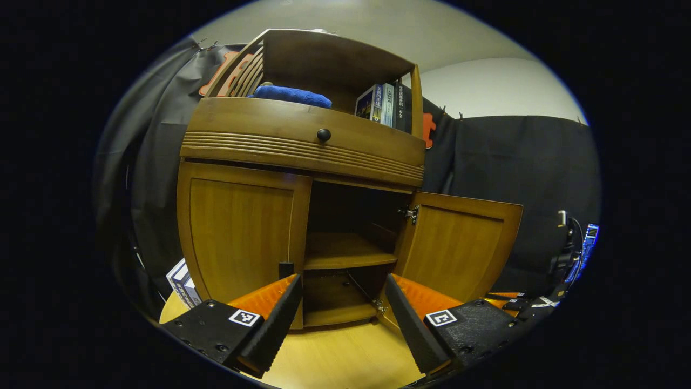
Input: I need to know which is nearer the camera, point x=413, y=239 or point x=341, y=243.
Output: Point x=413, y=239
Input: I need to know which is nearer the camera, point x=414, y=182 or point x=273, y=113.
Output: Point x=273, y=113
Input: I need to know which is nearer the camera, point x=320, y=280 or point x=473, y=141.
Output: Point x=320, y=280
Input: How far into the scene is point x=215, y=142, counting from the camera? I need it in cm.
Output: 23.3cm
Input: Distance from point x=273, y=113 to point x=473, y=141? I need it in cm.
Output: 109.6cm
